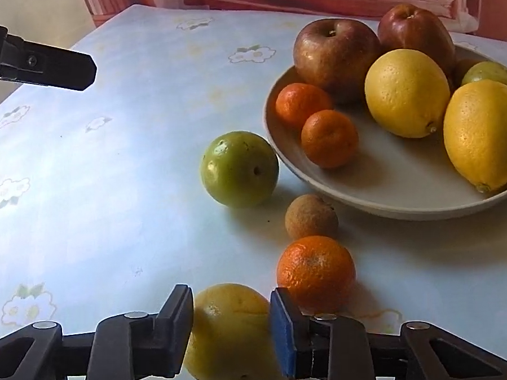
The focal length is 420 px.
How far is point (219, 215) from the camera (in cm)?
26.6
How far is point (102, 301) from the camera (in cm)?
24.1
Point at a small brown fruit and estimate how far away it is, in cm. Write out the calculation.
Pixel: (312, 217)
Opposite edges: (284, 218), (336, 215)
Span in pixels = sqrt((336 - 284)^2 + (218 - 215)^2) = 52 px
True span ≈ 2.8 cm
Depth = focal length * true span / span in pixels = 420 * 2.8 / 52 = 22.6 cm
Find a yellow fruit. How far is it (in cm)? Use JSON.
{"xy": [229, 339], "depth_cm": 13.4}
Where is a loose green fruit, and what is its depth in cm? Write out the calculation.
Pixel: (240, 169)
Opposite edges: (199, 169), (279, 169)
Span in pixels = 279 - 199 = 80 px
True span ≈ 4.6 cm
Depth = focal length * true span / span in pixels = 420 * 4.6 / 80 = 24.1 cm
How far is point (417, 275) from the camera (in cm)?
20.4
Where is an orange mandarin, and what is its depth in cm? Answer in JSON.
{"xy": [316, 271], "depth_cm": 18.8}
